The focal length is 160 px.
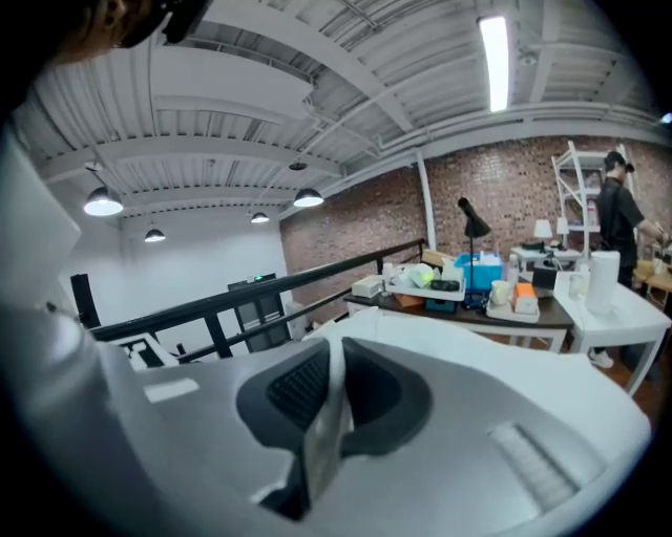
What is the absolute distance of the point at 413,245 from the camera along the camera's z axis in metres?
2.195

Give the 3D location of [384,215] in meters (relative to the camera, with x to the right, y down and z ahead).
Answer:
(0.951, -0.924, 3.059)

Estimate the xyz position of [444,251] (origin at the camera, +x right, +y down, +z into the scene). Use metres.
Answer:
(1.801, -0.167, 2.366)

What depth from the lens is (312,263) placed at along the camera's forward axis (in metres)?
5.106

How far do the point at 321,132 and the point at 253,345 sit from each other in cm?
659.2

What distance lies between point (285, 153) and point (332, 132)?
1000mm

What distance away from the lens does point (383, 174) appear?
9.474 feet

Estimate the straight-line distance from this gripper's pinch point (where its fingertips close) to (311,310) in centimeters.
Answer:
91.2

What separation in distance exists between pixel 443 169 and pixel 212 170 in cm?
428.2

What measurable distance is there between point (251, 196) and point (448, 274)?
4.602 metres

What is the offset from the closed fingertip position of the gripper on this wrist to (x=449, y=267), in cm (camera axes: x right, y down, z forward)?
(56.0, -1.9, 57.7)

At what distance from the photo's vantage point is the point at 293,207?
504.0cm

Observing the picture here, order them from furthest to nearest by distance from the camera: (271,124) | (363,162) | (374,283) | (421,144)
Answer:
1. (363,162)
2. (421,144)
3. (271,124)
4. (374,283)

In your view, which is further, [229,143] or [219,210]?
[219,210]

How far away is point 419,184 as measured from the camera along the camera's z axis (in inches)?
96.62

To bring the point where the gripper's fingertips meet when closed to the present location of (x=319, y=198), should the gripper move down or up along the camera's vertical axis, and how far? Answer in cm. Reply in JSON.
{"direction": "up", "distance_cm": 113.0}

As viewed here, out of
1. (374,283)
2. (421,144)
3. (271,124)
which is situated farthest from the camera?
(421,144)

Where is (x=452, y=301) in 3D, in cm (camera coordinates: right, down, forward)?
(50.3, 17.9, 59.7)

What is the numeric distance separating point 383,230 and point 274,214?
4.666 meters

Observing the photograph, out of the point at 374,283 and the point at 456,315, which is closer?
the point at 456,315

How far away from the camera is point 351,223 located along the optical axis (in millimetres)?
3706

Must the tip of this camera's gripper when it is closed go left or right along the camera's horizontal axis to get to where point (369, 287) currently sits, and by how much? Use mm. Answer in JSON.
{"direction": "right", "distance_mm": 201}

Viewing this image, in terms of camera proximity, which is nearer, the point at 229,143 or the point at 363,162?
the point at 229,143

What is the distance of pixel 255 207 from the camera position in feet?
17.692

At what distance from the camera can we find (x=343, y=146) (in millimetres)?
2699

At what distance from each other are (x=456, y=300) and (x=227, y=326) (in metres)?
6.204

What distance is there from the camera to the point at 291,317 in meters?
0.863
